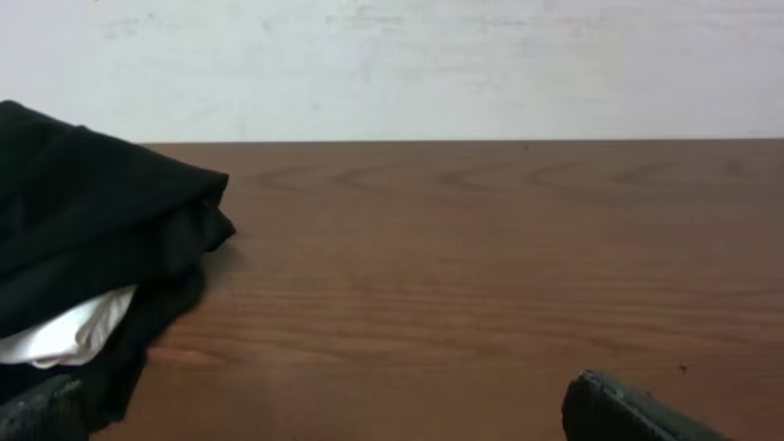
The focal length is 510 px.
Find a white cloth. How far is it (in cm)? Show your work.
Pixel: (64, 342)
Endpoints: (51, 319), (71, 365)
Size in pixels = sqrt((71 - 51)**2 + (365 - 319)**2) = 50 px
Real size ~ 2.5 cm
Depth = focal length * real size / size in pixels = 510 * 2.5 / 50 = 25.5 cm
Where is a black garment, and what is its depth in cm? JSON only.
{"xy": [22, 217], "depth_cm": 27.9}
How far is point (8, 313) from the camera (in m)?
0.228
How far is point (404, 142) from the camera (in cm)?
61.9
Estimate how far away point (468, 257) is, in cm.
41.5
